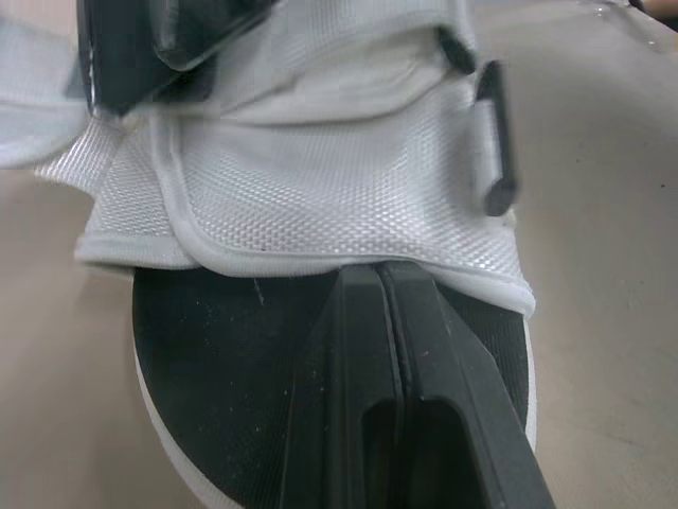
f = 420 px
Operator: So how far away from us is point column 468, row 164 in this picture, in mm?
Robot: 102
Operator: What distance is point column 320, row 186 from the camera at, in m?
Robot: 0.103
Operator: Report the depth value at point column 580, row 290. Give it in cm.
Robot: 11.8
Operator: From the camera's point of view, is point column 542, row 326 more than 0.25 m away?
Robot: No
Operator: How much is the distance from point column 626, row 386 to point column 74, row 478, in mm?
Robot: 129
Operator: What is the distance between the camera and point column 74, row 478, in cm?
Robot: 9.0
